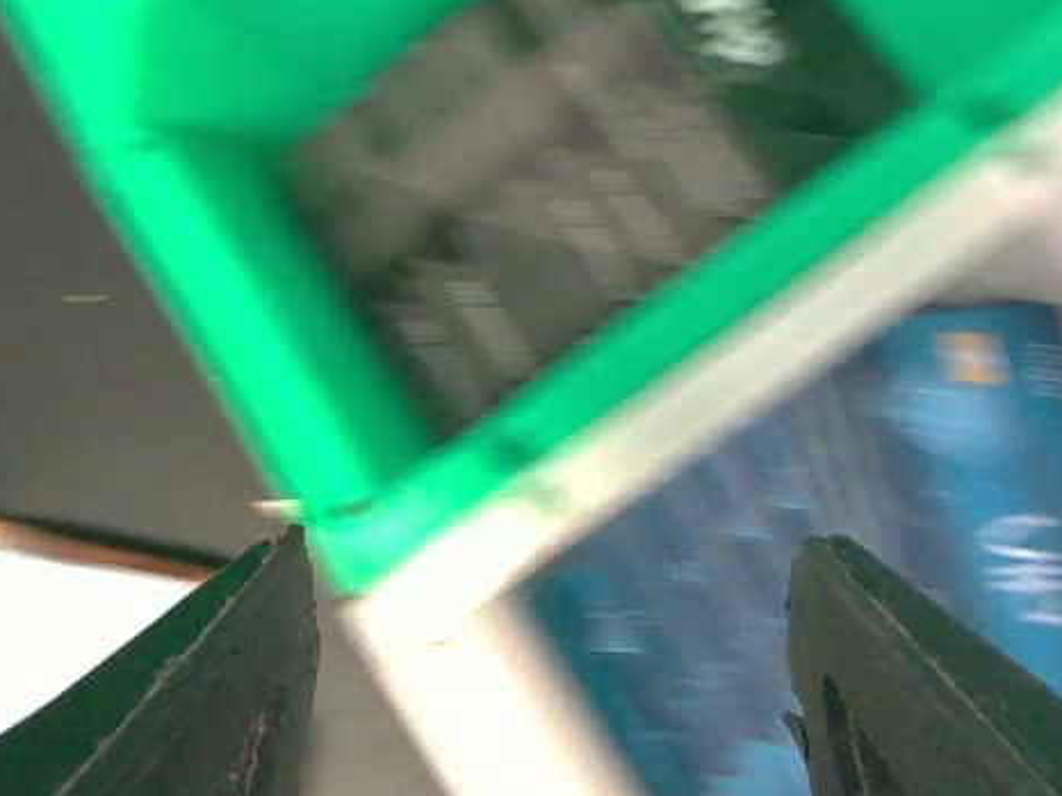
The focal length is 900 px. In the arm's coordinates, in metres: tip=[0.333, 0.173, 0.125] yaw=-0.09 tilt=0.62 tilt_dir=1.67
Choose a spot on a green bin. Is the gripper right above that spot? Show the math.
Green bin: pixel (194, 14)
Where the gripper would land: (587, 535)
Error right in the image ~ -0.077 m
Error up in the image ~ 0.096 m
Image right, in the arm's axes = (cos(yaw), sin(yaw)) = (cos(-0.09), sin(-0.09)) = (0.996, -0.090)
Image up, in the arm's axes = (-sin(yaw), cos(yaw)) = (0.090, 0.996)
Move = error right * image right + error up * image up = -0.077 * (0.996, -0.090) + 0.096 * (0.090, 0.996) = (-0.068, 0.103) m
Target = tip + move = (0.333, 0.173) + (-0.068, 0.103) = (0.265, 0.276) m
Length of the move = sqrt((-0.068)**2 + 0.103**2) = 0.123 m
Lined up (within 0.02 m)? 0.123 >= 0.02, so no
